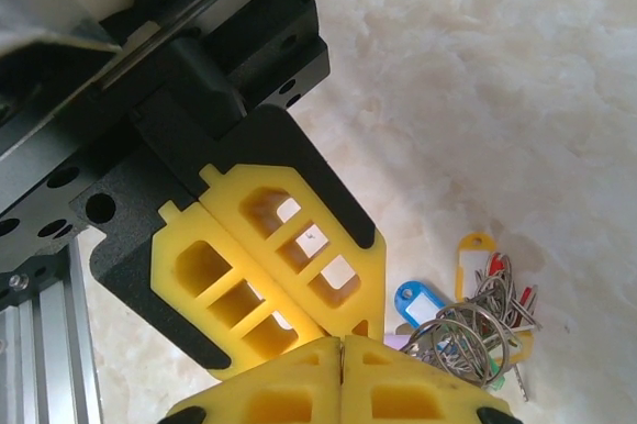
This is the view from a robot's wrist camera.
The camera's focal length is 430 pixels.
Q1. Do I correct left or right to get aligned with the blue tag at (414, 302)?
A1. I'm going with right.

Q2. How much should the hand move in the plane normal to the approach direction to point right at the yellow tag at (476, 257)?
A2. You'd move 80 mm to the right and 72 mm down.

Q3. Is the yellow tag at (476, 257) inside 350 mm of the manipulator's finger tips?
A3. yes

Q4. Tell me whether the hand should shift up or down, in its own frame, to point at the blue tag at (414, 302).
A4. In the gripper's own frame, pointing straight at the blue tag at (414, 302) requires the gripper to move down.

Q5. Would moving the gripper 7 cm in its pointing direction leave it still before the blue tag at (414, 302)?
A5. yes

